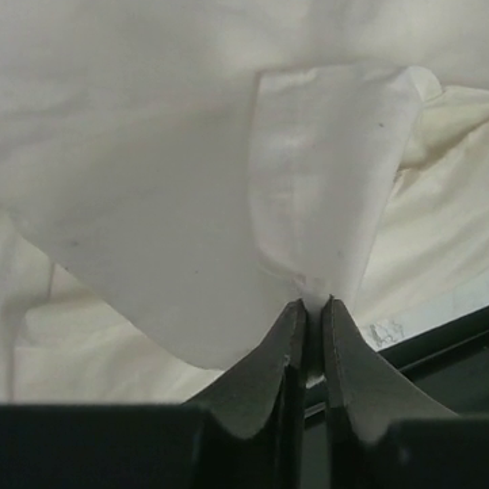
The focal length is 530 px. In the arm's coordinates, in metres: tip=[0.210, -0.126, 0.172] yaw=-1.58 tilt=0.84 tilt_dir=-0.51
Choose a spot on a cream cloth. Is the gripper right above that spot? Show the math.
Cream cloth: pixel (149, 159)
Going straight down, the gripper lands at: (187, 240)
Error right in the picture ≈ -0.012 m
Error up in the picture ≈ 0.041 m
Picture right, in the arm's axes = (cos(yaw), sin(yaw)) = (cos(-1.58), sin(-1.58)) = (-0.009, -1.000)
Picture up, in the arm's axes = (-sin(yaw), cos(yaw)) = (1.000, -0.009)
Move = error right × picture right + error up × picture up = -0.012 × (-0.009, -1.000) + 0.041 × (1.000, -0.009) = (0.041, 0.012) m
Goal = tip + move = (0.210, -0.126) + (0.041, 0.012) = (0.251, -0.114) m
Length of the move = √(0.041² + 0.012²) = 0.043 m
Lined up (within 0.02 m)? 0.043 ≥ 0.02, so no
